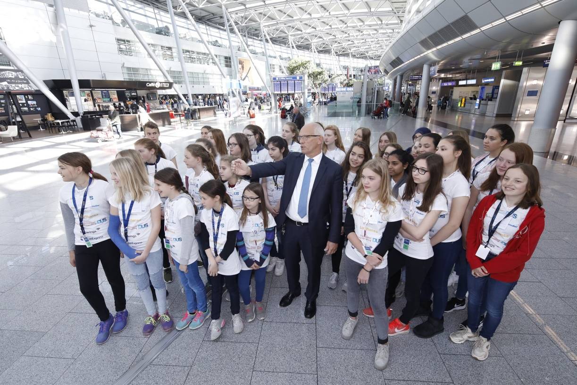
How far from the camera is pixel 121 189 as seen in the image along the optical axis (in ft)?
7.79

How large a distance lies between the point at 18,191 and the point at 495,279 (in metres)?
10.6

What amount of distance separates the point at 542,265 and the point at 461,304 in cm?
169

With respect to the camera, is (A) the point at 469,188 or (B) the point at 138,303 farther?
(B) the point at 138,303

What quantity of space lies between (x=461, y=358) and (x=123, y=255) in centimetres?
351

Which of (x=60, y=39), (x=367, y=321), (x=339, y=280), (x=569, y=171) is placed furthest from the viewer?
(x=60, y=39)

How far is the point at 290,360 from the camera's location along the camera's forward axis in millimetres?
2357

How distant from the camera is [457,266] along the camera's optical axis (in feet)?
9.18

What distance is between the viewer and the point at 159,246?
8.61 ft

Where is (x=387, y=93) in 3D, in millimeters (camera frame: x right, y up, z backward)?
(16051, 16166, -42562)

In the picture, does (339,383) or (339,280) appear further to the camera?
(339,280)

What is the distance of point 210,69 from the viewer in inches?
1512

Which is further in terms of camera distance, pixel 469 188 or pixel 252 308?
pixel 252 308

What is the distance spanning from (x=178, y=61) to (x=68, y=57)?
19.7 m

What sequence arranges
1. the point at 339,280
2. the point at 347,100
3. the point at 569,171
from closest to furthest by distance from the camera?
the point at 339,280 < the point at 569,171 < the point at 347,100

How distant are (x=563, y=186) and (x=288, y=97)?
137 ft

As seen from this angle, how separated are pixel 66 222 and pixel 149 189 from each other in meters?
0.82

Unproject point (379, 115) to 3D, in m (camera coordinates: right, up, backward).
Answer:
(7.62, 6.45, -22.00)

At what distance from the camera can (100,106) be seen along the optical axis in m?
21.3

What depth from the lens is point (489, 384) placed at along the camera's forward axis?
2096mm

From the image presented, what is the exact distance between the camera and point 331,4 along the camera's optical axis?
3947 cm

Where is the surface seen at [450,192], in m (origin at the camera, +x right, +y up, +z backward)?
(1.38, 0.00, -2.23)

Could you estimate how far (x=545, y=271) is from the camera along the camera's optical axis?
344cm
